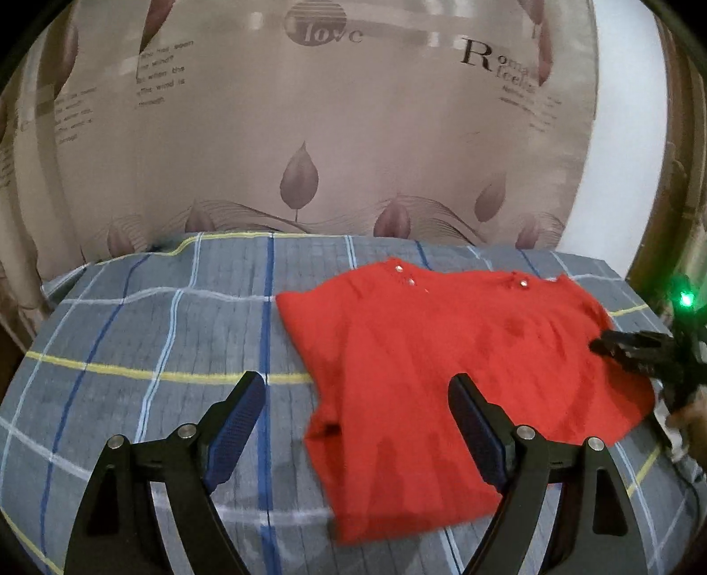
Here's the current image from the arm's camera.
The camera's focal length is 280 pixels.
The camera sees the curtain @ [310, 131] at a depth of 30.5 cm.
Seen from the camera, the plaid bedcover @ [145, 337] lies at a depth of 21.4 cm.
Between the point at [237, 124] and the point at [412, 250], the nearer to the camera turns out to be the point at [237, 124].
The point at [299, 258] has a depth from the camera of 34.1 cm.
The z-distance from the camera to the point at [365, 510] is 11.9 cm.
